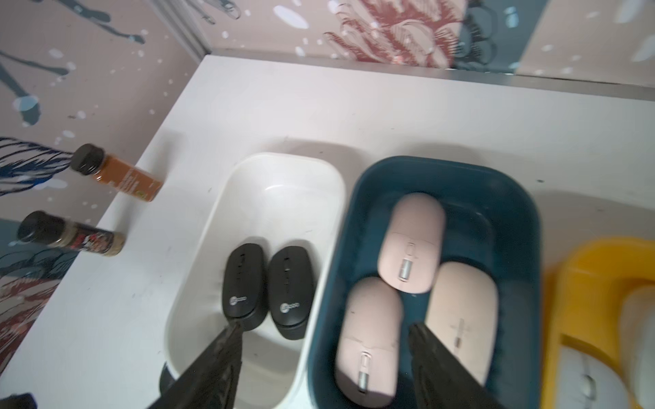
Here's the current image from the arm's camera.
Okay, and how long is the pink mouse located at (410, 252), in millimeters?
Approximately 104 millimeters
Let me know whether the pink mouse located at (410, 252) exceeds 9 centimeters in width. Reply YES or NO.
NO
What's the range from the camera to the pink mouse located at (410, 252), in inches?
Approximately 9.4 inches
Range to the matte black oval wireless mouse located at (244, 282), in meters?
Approximately 0.281 meters
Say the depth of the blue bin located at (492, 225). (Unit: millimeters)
Approximately 249 millimeters
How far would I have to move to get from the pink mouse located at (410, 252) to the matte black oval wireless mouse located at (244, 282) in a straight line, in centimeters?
Approximately 19.7 centimeters
